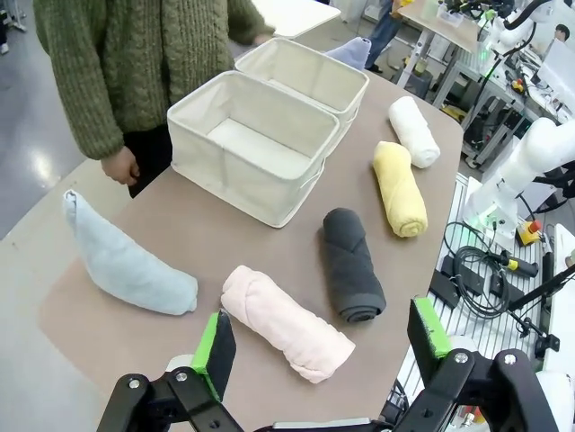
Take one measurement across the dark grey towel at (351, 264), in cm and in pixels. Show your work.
Actual size: about 7.8 cm
Opposite edges: (327, 272), (370, 259)
Size in pixels = sqrt((370 - 327)^2 + (272 - 259)^2) = 45 px
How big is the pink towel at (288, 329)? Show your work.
Actual size: about 20.9 cm
Opposite edges: (225, 281), (338, 366)
Size in pixels = sqrt((338 - 225)^2 + (366 - 281)^2) = 141 px
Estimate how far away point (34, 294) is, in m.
1.191
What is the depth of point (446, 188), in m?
0.794
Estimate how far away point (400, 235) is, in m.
0.650
